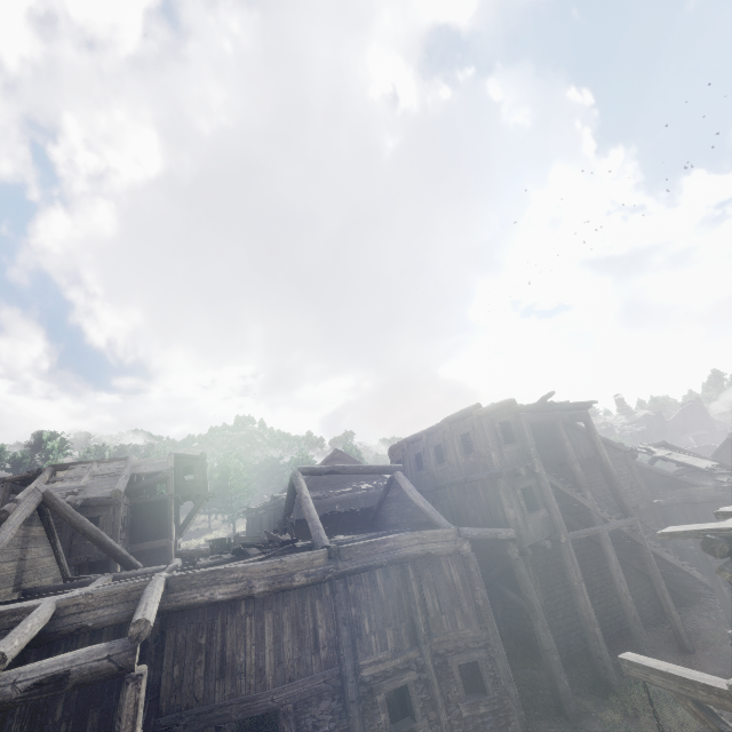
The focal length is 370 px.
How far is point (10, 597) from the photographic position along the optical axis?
1115cm

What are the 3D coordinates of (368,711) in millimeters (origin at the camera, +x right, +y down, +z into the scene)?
(77, 9268, 9805)

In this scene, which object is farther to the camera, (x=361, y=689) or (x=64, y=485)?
(x=64, y=485)

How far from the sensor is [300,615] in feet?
33.7

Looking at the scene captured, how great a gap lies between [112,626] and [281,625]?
407cm

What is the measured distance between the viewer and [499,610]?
17.4 metres

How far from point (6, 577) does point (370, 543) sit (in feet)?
36.8

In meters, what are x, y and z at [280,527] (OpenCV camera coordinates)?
(-3.62, 6.87, 15.53)

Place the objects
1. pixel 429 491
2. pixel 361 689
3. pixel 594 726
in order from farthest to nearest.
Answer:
1. pixel 429 491
2. pixel 594 726
3. pixel 361 689

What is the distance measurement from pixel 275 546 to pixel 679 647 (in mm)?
17263

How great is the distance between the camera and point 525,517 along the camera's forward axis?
14547mm

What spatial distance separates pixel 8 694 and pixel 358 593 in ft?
25.1

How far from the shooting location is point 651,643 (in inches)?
619

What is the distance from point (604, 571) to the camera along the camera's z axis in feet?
57.5

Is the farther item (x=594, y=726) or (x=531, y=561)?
(x=531, y=561)

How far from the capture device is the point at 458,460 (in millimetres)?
17281

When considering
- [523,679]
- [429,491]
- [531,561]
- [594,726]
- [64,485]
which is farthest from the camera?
[64,485]

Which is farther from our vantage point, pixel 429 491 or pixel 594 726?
pixel 429 491

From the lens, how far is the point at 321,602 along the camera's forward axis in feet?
34.7

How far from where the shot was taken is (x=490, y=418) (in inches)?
639

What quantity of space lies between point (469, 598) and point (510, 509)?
12.8 ft

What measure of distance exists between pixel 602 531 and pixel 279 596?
1362 centimetres

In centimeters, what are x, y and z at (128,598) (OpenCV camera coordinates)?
(-592, 580, 912)
